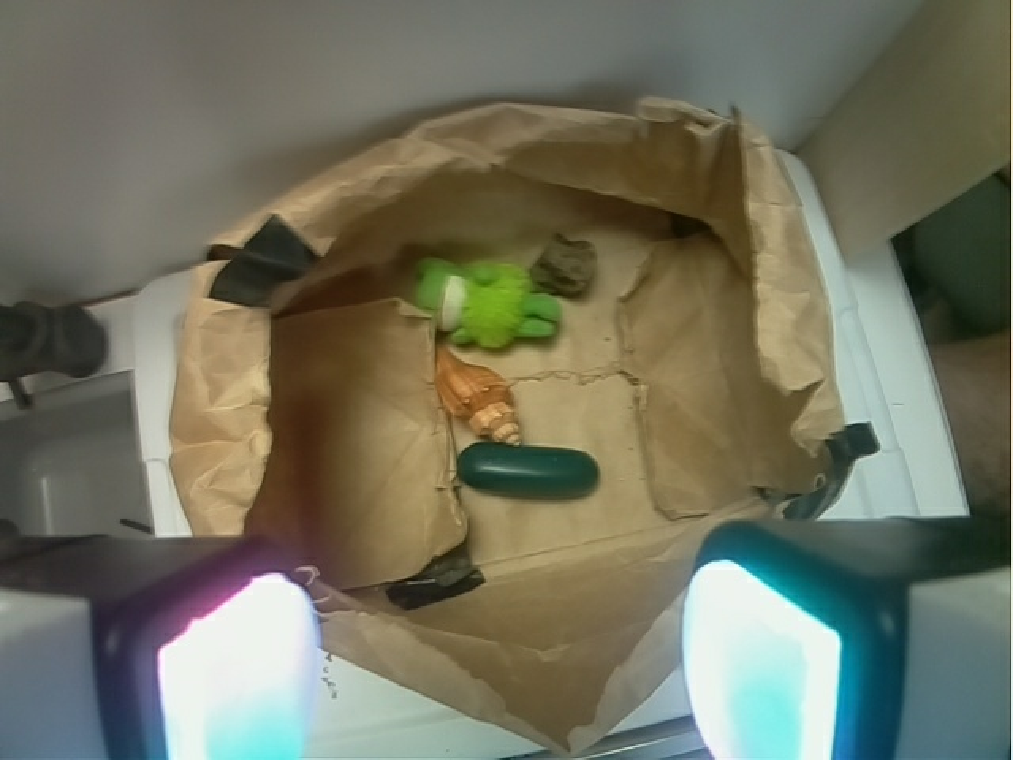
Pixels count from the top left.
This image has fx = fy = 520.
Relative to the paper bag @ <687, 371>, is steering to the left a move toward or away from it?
Away from.

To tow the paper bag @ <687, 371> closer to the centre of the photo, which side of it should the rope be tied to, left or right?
Left.

